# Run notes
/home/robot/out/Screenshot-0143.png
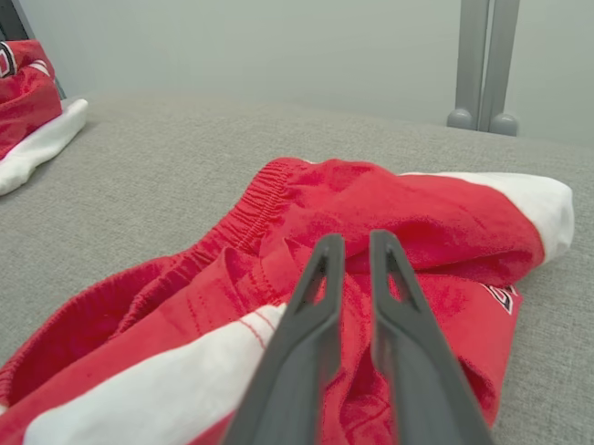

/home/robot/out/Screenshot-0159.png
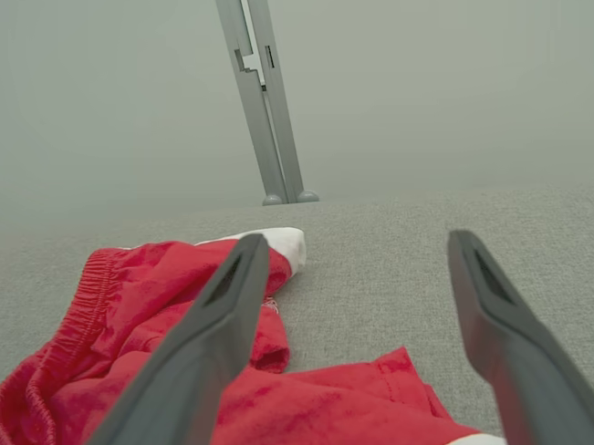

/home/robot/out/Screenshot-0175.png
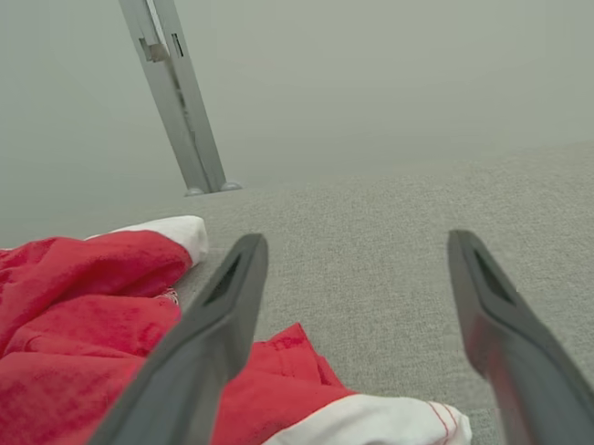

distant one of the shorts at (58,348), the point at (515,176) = The point at (515,176)
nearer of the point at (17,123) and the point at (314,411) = The point at (314,411)
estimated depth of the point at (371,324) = 27 cm
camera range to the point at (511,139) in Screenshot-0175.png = 76 cm
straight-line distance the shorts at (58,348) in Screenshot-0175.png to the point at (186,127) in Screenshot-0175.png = 58 cm
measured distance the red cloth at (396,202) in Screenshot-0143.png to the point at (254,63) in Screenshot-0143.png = 70 cm
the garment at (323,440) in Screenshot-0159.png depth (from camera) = 19 cm
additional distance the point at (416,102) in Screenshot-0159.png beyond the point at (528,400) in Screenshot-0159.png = 65 cm
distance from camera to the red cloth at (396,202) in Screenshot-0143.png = 18 cm
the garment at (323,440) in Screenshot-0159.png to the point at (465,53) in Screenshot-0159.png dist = 64 cm
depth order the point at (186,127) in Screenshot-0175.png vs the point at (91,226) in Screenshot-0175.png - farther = The point at (186,127) in Screenshot-0175.png
